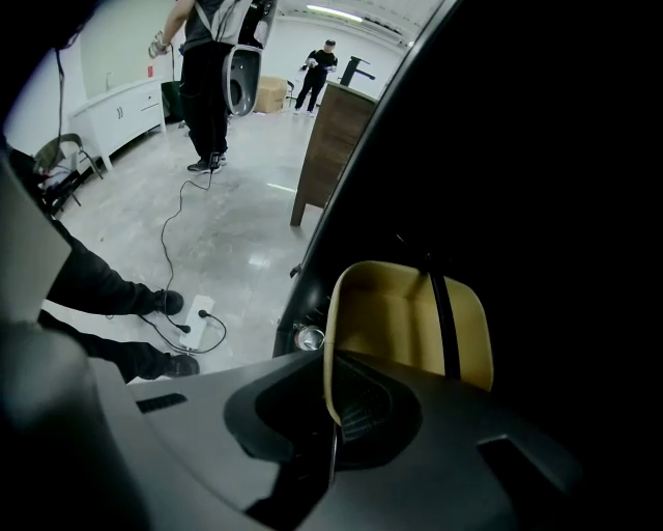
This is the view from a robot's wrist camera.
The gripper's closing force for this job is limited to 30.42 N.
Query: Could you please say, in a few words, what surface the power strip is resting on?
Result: On the floor
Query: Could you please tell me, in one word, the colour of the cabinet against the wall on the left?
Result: White
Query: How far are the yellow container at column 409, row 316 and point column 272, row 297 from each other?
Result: 70.1 centimetres
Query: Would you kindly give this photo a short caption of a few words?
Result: People standing in a bright indoor room
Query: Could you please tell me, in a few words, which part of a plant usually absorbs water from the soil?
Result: The roots
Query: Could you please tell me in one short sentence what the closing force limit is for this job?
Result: The closing force limit is 30.42 N.
